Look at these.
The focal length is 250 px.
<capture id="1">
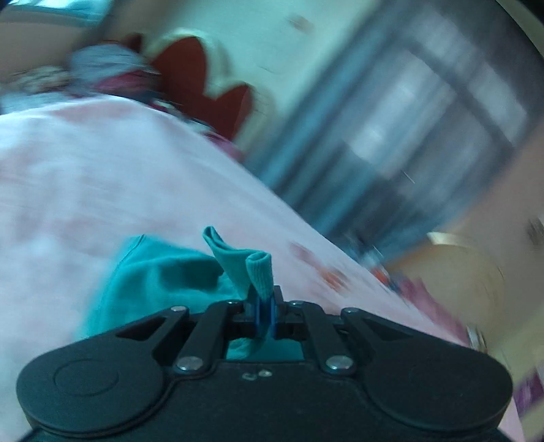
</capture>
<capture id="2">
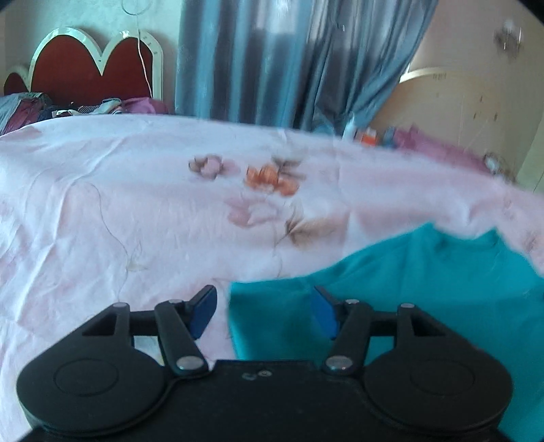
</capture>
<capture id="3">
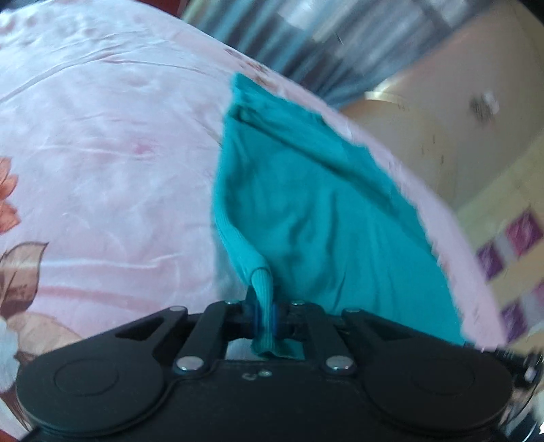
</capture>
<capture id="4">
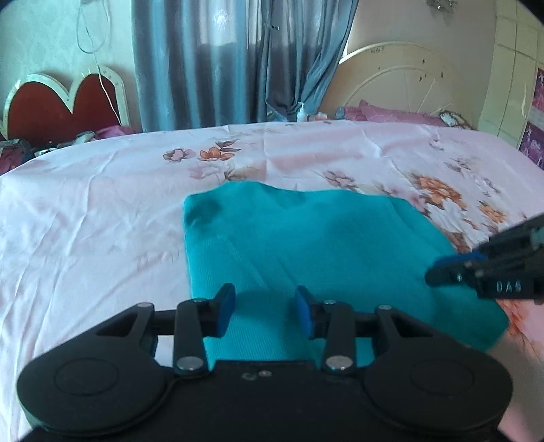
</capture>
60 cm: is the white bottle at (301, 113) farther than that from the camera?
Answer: Yes
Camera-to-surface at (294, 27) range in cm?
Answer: Close to 118.0 cm.
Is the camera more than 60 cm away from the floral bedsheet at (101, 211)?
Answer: No
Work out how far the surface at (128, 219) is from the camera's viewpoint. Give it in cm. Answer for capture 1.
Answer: The surface at (128, 219) sits about 25.9 cm away.
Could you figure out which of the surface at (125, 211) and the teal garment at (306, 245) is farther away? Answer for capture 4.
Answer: The surface at (125, 211) is further.
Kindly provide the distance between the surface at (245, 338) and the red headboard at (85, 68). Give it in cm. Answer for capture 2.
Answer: The distance is about 172.9 cm.
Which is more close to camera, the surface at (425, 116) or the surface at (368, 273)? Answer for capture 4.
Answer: Closer: the surface at (368, 273)
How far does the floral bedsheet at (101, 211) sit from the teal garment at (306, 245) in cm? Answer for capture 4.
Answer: Somewhere around 26.8 cm.
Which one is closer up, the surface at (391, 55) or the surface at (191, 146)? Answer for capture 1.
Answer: Going with the surface at (191, 146).
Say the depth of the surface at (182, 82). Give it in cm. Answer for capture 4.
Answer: The depth is 126.3 cm.
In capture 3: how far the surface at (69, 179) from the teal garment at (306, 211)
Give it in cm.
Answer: Roughly 21.9 cm in a straight line.
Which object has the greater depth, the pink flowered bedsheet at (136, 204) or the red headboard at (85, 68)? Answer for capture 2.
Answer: That's the red headboard.
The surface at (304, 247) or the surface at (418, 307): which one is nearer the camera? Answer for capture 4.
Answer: The closer one is the surface at (418, 307).
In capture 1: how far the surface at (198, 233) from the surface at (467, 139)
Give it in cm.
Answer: Best guess: 177.8 cm.
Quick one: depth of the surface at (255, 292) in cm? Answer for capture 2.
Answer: Maybe 16.4 cm.
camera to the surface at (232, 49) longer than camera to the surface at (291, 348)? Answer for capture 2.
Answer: Yes
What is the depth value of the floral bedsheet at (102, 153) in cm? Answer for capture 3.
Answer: I'd estimate 15.2 cm.
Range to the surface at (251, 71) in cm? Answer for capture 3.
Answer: That's 47.1 cm.
